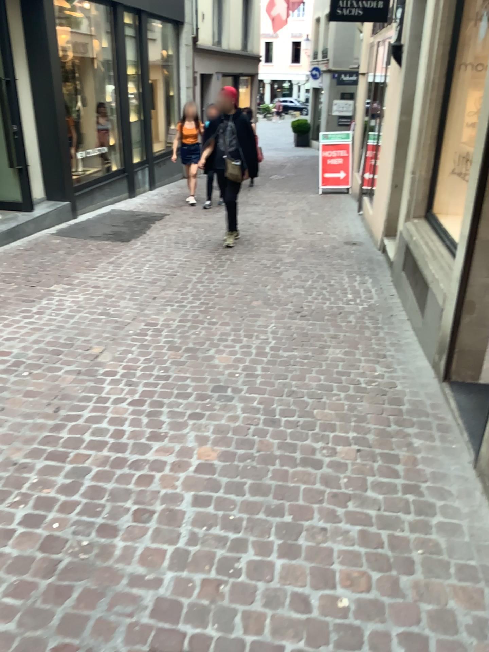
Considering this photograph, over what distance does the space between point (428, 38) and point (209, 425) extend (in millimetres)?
3455

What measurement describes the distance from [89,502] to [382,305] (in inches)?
118

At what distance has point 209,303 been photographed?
4.50 metres

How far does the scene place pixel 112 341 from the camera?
3.72 m

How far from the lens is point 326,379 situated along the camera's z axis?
3.20 meters

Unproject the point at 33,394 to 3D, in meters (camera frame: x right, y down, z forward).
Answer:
(-1.18, 0.42, 3.01)

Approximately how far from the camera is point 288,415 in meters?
2.82

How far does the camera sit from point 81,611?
1696 millimetres

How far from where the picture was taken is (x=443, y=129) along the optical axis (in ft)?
14.7

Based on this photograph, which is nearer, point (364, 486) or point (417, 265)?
point (364, 486)

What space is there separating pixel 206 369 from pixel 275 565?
1.60m

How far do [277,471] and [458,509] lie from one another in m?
0.74

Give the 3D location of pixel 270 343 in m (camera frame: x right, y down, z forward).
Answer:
(0.18, 0.17, 3.71)

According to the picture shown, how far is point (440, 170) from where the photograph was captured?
4578 mm

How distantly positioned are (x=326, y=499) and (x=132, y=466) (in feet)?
2.83

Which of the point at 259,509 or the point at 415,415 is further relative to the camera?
the point at 415,415

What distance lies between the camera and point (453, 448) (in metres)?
2.51

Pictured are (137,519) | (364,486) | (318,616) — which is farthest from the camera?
(364,486)

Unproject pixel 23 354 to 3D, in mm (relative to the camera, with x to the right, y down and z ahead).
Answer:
(-1432, 228, 3498)

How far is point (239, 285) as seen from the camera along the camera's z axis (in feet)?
16.3

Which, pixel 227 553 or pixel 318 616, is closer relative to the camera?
pixel 318 616

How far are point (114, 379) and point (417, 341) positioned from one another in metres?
2.03

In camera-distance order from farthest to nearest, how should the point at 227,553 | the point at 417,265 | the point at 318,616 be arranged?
1. the point at 417,265
2. the point at 227,553
3. the point at 318,616
